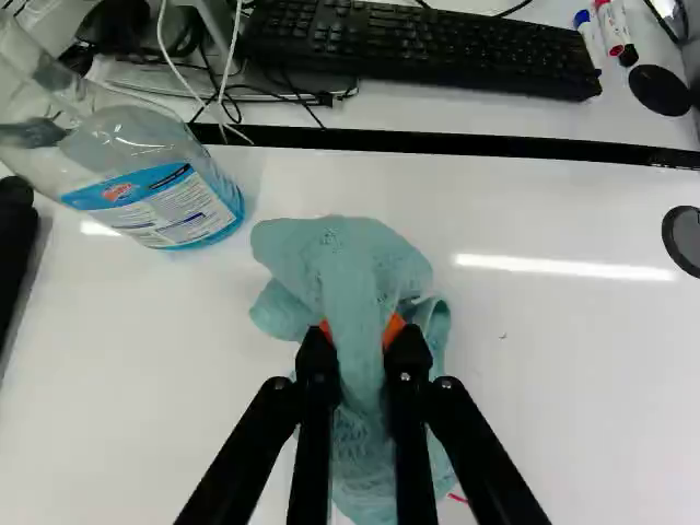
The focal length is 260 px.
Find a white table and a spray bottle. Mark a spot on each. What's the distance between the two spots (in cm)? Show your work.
White table: at (592, 383), depth ≈ 25.3 cm
Spray bottle: at (181, 208), depth ≈ 22.3 cm
Gap in the image plane ≈ 41.5 cm
Depth gap = 25.3 - 22.3 = 3.0 cm
Straight-line distance = √(gap in the image plane² + depth gap²) = √(41.5² + 3.0²) = 41.6 cm
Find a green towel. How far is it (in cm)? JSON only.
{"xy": [347, 256], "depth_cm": 12.7}
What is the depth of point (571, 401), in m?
0.248
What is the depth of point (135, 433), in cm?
24.4
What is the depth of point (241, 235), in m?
0.294
